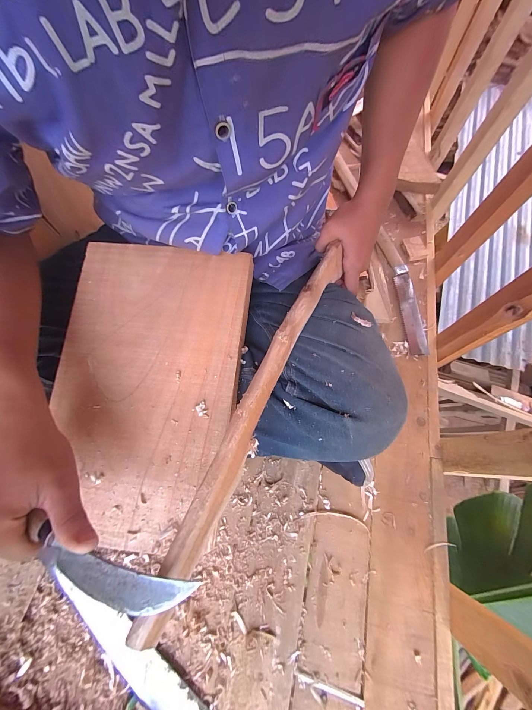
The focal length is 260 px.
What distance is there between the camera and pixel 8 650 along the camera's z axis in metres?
0.34

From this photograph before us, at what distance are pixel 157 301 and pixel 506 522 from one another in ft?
3.21

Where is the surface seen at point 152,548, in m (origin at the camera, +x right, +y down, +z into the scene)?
(-0.111, 0.189, 0.259)

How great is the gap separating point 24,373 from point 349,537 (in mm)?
445

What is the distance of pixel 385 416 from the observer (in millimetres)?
241

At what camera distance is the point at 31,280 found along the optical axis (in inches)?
10.68

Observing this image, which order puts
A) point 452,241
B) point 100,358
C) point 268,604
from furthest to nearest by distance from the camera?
point 452,241
point 268,604
point 100,358

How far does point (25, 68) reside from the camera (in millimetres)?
152

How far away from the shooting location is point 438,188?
62.1 centimetres

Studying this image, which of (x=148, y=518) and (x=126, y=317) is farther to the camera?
(x=126, y=317)

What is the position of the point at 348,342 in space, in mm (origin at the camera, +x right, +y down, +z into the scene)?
(88, -13, 281)

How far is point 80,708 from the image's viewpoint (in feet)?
1.04

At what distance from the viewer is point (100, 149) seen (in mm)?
191

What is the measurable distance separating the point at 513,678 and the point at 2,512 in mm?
470

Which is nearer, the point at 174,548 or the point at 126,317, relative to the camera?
the point at 174,548

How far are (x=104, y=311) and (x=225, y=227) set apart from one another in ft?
0.56

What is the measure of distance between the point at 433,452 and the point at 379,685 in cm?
29.9

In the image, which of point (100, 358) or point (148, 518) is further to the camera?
point (100, 358)

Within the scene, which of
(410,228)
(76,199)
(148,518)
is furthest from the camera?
(410,228)

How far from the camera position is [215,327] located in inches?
11.73

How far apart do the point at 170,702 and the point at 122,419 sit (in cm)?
34.8

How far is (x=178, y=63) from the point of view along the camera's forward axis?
15.5cm

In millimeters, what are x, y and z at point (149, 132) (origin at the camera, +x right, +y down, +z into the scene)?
(-82, -157, 186)
